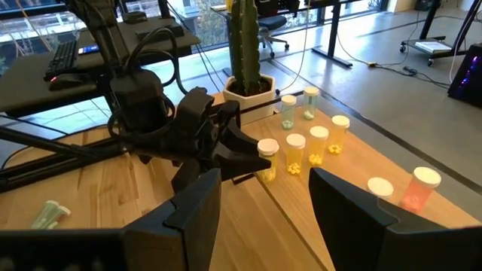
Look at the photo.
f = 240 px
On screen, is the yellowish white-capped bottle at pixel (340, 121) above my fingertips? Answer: Yes.
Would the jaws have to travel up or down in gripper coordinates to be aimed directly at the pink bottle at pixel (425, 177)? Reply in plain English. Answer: To aim directly at the pink bottle at pixel (425, 177), the end effector must shift, in its own frame, down.
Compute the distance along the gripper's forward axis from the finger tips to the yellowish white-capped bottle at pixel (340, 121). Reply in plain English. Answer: The yellowish white-capped bottle at pixel (340, 121): 26.0 centimetres.
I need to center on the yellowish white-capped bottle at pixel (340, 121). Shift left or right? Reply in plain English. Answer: That's right.
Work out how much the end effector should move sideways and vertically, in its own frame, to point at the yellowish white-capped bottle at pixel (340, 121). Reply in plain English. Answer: Move the gripper 13.4 centimetres right and 5.6 centimetres down.
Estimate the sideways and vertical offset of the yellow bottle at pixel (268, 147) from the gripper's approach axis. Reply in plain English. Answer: The alignment correction needed for the yellow bottle at pixel (268, 147) in the gripper's own frame is 2.1 centimetres right and 8.1 centimetres down.
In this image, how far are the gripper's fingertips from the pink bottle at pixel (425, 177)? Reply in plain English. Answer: 25.4 centimetres away.
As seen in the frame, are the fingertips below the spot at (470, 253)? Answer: No.
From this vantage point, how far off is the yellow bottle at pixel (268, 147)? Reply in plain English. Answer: About 34.4 centimetres.
